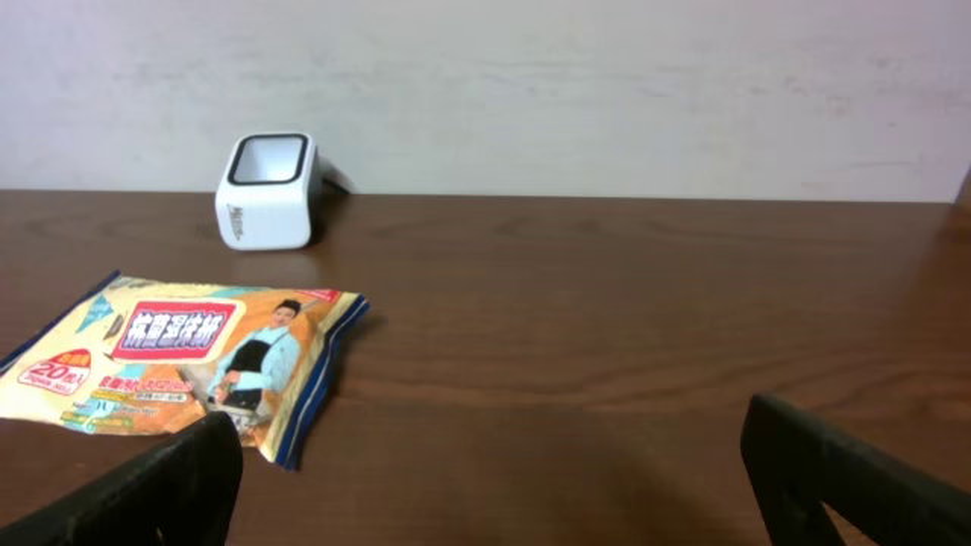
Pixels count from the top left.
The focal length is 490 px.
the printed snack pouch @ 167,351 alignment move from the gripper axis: left by 19.9 centimetres / down by 10.3 centimetres
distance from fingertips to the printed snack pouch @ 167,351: 29.1 centimetres
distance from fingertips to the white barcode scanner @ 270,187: 43.9 centimetres
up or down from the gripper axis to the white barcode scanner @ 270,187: down
